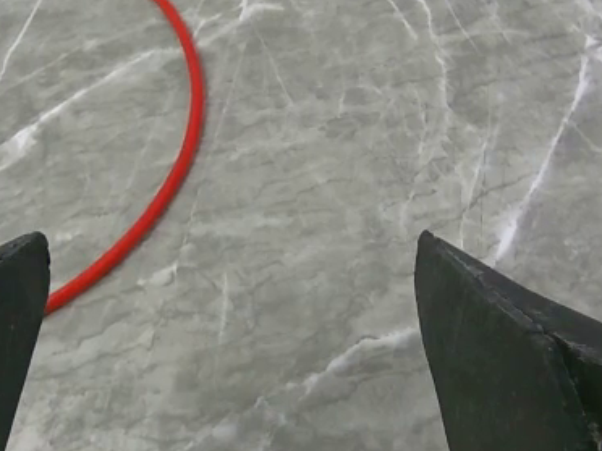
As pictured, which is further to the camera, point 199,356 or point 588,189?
point 588,189

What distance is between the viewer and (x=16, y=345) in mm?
128

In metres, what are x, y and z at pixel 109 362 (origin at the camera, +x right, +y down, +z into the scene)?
(-0.073, 0.052, 0.240)

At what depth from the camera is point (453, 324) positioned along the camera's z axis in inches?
4.85

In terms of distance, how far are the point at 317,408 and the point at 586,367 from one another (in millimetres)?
165

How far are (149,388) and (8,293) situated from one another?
12.2 cm

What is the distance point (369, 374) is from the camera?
23.9 centimetres

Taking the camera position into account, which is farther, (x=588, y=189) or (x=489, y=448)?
(x=588, y=189)

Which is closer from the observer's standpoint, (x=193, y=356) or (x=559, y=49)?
(x=193, y=356)

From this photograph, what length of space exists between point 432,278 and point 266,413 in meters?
0.12

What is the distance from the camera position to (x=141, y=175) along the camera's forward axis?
0.28 metres

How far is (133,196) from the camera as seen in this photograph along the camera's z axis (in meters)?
0.28

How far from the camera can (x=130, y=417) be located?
0.23m

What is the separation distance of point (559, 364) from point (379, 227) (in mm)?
186

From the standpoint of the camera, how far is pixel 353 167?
28.4 cm

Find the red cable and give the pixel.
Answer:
(195, 112)

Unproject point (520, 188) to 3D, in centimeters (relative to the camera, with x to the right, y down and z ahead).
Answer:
(9.3, -1.6, 27.8)

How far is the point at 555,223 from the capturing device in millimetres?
269
